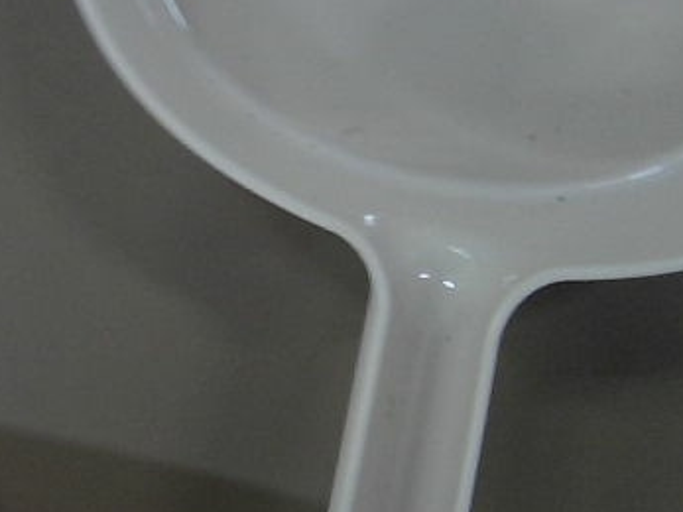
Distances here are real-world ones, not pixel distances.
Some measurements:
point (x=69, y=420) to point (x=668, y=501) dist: 7.1 in
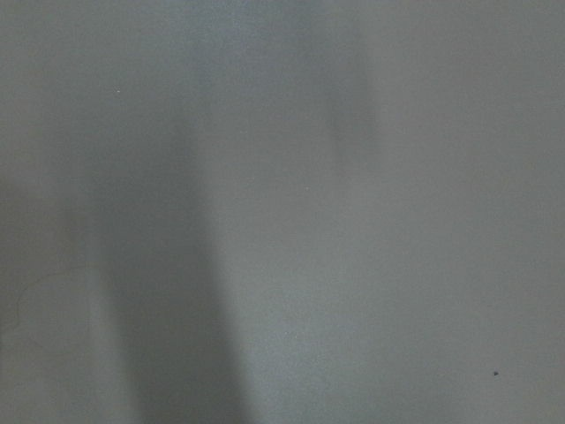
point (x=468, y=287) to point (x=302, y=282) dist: 5.6 in
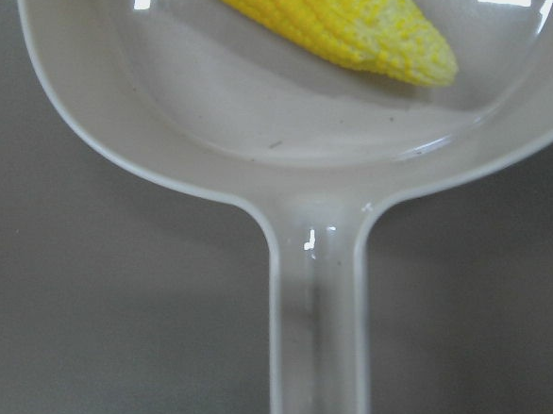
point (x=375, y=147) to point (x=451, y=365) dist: 4.5 in
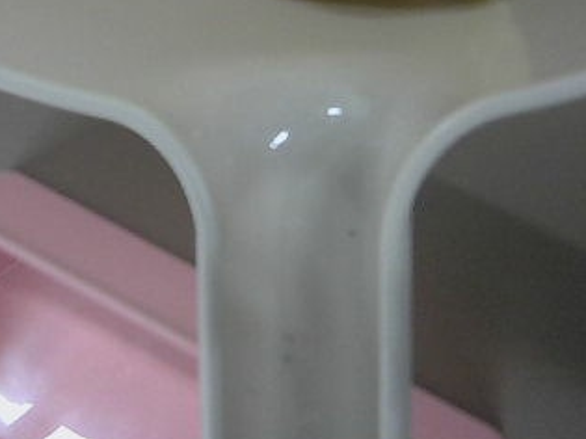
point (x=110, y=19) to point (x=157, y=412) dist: 14.9 in
